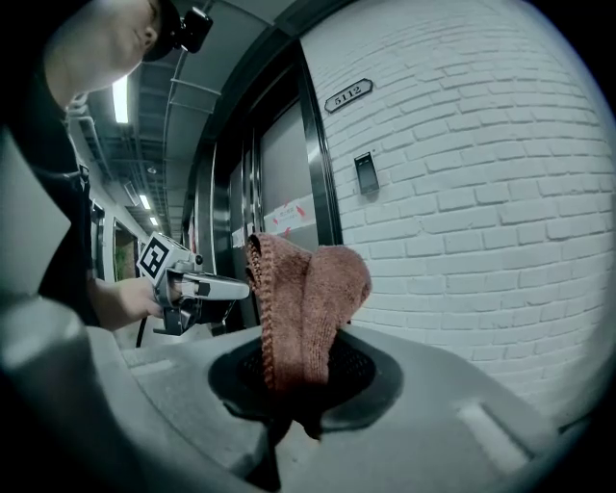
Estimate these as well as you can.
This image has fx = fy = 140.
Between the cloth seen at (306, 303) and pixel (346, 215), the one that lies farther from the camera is pixel (346, 215).
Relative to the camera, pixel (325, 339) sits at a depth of 2.7 in.
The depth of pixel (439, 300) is 14.1 in.
